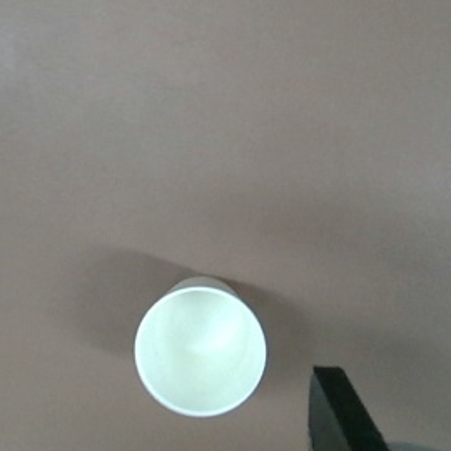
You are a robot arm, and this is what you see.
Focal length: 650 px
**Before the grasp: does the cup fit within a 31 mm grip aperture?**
no

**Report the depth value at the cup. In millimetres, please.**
398 mm

